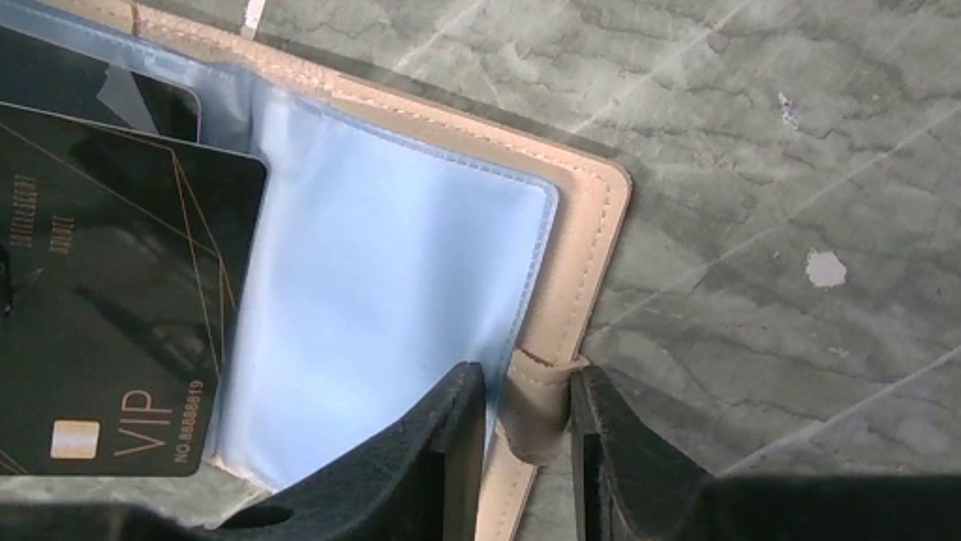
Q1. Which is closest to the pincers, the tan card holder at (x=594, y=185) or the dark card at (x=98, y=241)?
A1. tan card holder

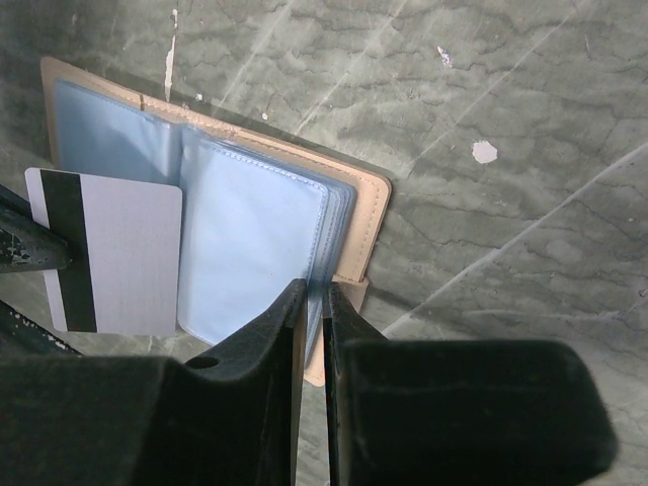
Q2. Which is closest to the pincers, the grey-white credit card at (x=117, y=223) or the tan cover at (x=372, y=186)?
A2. tan cover

